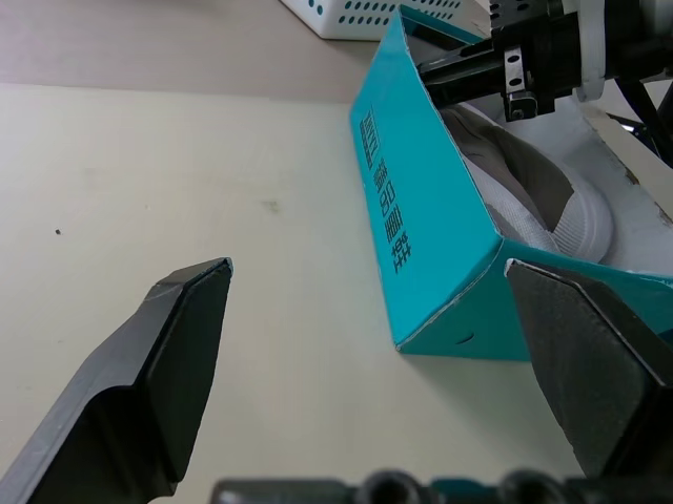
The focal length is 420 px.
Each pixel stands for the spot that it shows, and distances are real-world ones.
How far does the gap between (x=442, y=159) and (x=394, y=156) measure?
4.8 cm

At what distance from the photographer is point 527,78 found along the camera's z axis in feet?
0.659

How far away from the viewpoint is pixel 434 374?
0.197 metres

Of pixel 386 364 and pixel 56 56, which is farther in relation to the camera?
pixel 56 56

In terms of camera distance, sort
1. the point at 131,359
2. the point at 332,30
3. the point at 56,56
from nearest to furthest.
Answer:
1. the point at 131,359
2. the point at 56,56
3. the point at 332,30

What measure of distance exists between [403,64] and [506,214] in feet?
0.333

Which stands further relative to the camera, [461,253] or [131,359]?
[461,253]

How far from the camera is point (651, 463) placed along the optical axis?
2.41 inches

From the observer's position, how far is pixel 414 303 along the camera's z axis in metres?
0.187

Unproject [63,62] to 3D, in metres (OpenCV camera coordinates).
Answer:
(-0.173, -0.122, 0.258)

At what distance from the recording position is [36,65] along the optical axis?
0.247 meters

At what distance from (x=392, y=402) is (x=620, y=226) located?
0.166 metres

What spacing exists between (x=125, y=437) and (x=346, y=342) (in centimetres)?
13.6

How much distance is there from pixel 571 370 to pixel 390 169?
0.166m

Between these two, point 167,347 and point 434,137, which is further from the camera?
point 434,137

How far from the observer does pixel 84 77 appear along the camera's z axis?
10.05 inches

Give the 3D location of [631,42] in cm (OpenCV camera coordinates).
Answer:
(13.4, -9.8, 18.6)

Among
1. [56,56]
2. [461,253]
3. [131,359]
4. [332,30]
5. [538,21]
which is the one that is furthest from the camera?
[332,30]

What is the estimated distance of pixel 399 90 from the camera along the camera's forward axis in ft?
0.755

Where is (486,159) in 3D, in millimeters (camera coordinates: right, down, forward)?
(88, -57, 243)

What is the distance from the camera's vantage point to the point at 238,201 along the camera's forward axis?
0.753 ft

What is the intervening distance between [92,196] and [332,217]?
12.5cm

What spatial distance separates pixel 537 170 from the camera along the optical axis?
0.240 meters
